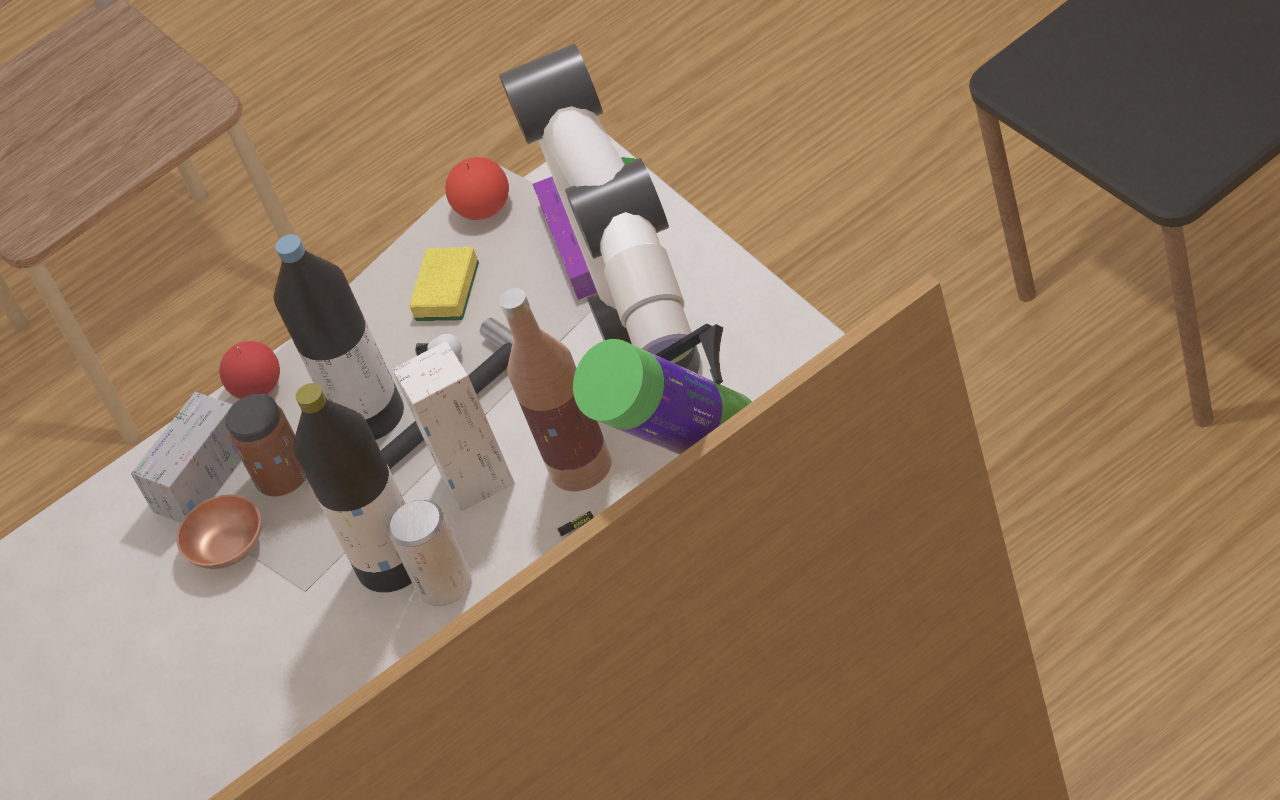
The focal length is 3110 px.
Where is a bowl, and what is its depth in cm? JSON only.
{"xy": [219, 531], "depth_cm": 373.4}
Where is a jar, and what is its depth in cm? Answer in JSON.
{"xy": [265, 444], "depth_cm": 367.6}
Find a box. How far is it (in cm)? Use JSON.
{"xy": [188, 459], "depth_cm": 372.0}
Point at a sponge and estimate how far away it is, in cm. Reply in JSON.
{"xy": [444, 284], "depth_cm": 387.5}
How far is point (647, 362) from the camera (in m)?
3.238
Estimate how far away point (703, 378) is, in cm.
334.6
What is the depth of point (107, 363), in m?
5.171
